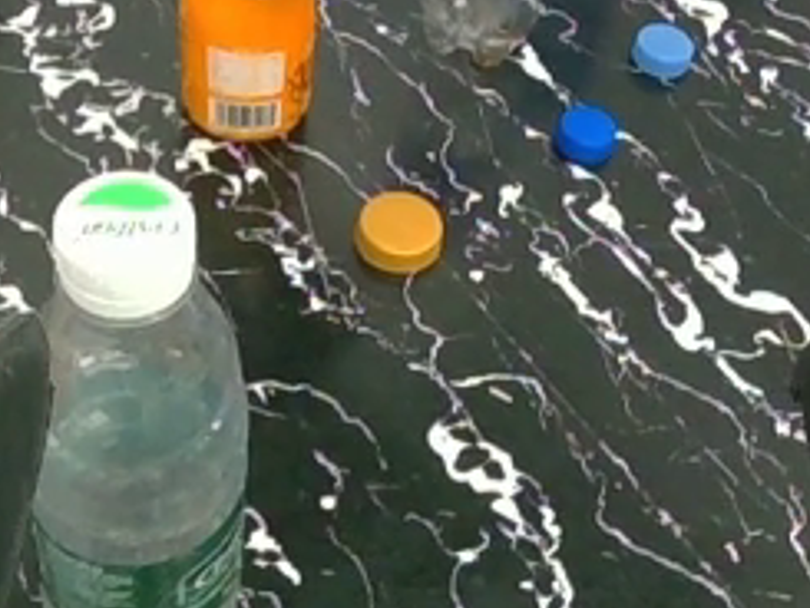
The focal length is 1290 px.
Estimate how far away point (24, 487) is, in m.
0.14
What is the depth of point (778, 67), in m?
0.74
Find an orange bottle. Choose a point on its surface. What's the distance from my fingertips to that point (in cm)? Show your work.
Where the fingertips would meet: pixel (434, 345), depth ≈ 14.9 cm
Orange bottle: pixel (243, 34), depth ≈ 57.9 cm
Forward = object depth - fingertip depth = 57.9 - 14.9 = 43.0 cm
Right of the fingertips ≈ -9.1 cm
Down from the fingertips ≈ -8.3 cm
Straight-line distance = √(forward² + right² + down²) = √(43.0² + (-9.1)² + (-8.3)²) = 44.7 cm
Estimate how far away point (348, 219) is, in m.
0.61
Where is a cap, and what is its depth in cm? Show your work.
Location: (127, 223)
Opposite edges: (123, 173), (123, 318)
Span in pixels = 318 - 173 = 145 px
Actual span ≈ 3.4 cm
Distance = focal length · actual span / span in pixels = 1290 · 3.4 / 145 = 30.2 cm
